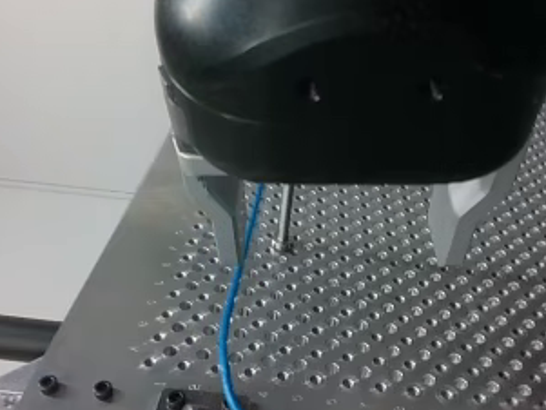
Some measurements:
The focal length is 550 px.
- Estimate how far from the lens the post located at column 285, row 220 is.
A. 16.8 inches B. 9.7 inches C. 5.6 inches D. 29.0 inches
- A.
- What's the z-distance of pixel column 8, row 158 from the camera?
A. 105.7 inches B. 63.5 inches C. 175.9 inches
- B.
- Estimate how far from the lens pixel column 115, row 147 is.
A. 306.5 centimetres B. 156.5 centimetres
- B.
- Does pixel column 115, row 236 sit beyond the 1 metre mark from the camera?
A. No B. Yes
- A.
